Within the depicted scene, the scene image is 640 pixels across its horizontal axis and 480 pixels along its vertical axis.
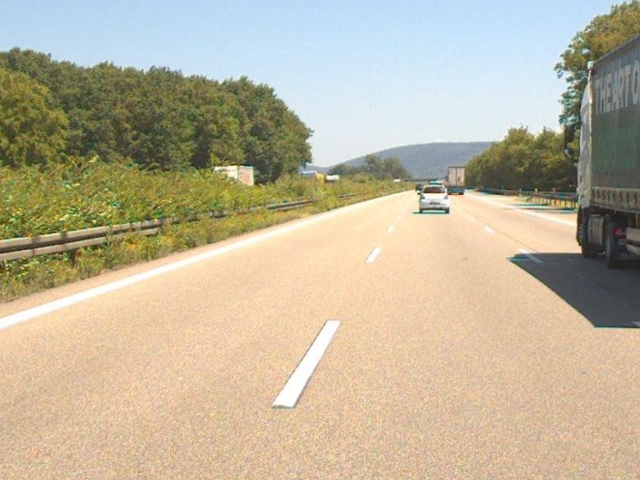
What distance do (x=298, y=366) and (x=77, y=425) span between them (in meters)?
2.99

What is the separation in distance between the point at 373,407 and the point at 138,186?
2142cm

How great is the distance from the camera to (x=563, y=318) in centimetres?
1571

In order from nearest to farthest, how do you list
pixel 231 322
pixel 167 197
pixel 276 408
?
pixel 276 408, pixel 231 322, pixel 167 197

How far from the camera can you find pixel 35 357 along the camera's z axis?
12511 mm

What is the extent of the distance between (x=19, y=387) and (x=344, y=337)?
4004 mm

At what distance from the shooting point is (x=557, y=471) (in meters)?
7.29

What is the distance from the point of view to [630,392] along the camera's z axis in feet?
32.7

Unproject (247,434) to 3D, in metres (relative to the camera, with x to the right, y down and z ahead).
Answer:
(-0.44, 1.16, 8.58)

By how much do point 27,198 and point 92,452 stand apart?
15235mm

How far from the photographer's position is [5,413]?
9.49 metres

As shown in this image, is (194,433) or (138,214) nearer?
(194,433)

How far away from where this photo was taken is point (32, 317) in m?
16.6

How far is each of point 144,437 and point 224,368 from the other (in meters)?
3.05

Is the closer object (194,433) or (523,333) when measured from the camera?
(194,433)

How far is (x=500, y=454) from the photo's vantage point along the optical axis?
25.6 feet

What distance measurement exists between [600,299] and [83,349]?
799 cm

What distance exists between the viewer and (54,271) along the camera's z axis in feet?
68.8

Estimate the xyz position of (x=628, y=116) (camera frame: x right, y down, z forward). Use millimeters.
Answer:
(5413, -2057, 23167)

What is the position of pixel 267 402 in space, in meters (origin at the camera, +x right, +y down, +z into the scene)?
(-0.37, 1.10, 9.81)

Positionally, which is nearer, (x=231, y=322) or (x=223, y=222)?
(x=231, y=322)

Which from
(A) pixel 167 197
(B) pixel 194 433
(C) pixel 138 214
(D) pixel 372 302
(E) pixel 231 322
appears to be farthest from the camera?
(A) pixel 167 197

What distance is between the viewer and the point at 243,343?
13414 mm
